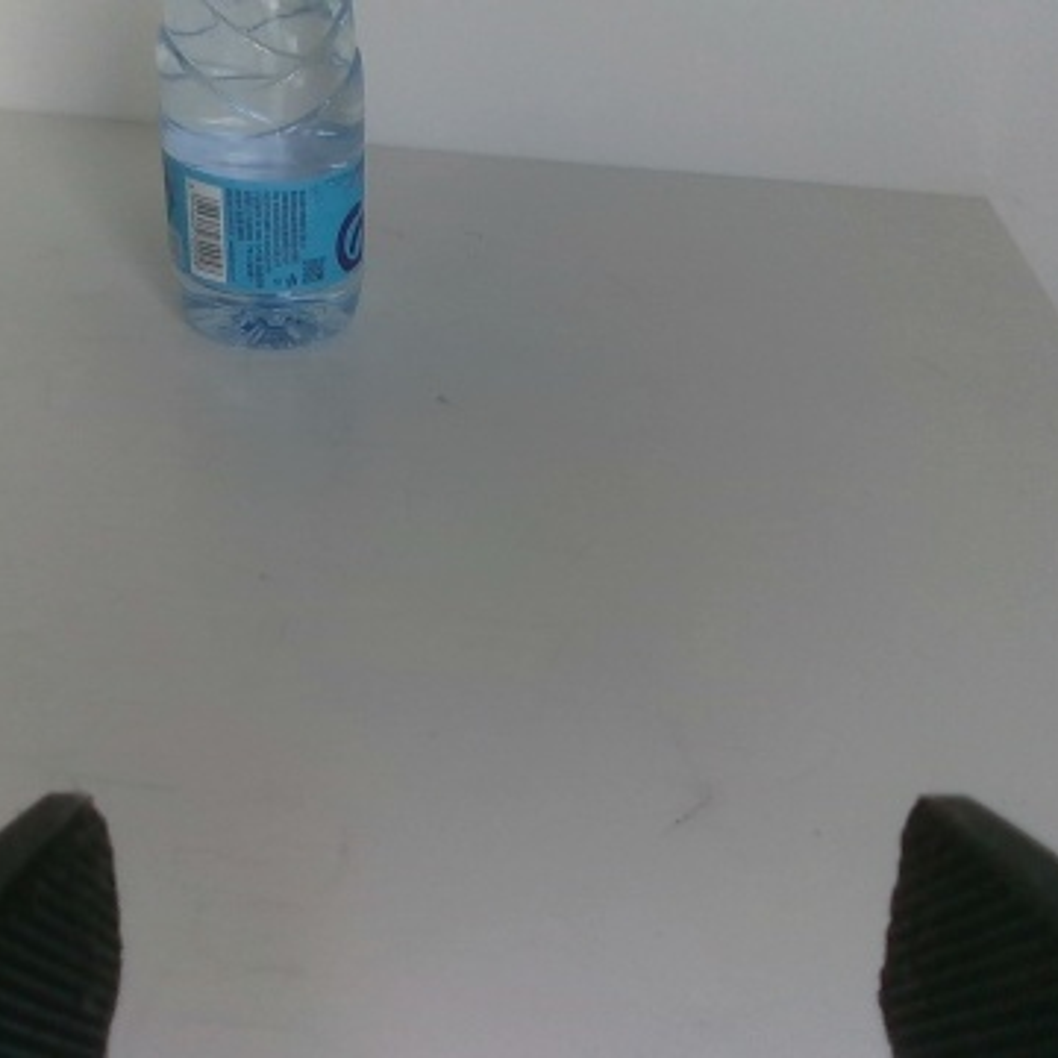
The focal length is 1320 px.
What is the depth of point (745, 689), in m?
0.337
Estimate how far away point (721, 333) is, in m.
0.498
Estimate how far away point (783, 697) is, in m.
0.335
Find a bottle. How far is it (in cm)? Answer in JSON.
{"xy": [260, 60], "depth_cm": 40.7}
